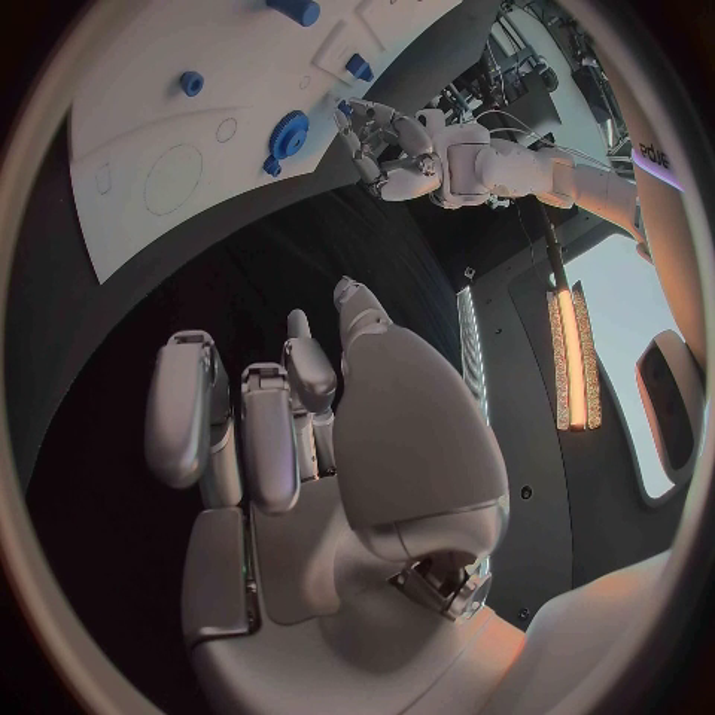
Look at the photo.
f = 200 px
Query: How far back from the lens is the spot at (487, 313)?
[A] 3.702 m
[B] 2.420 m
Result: [B] 2.420 m
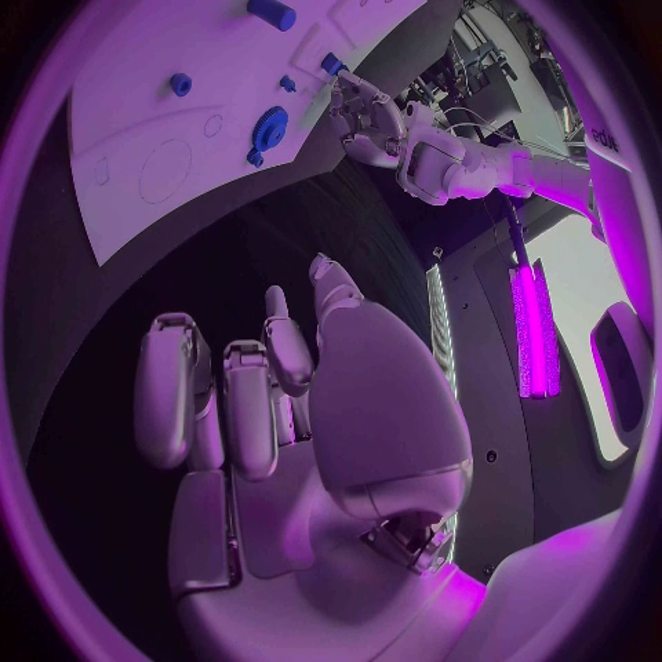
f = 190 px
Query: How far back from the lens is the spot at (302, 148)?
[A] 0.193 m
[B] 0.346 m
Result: [B] 0.346 m
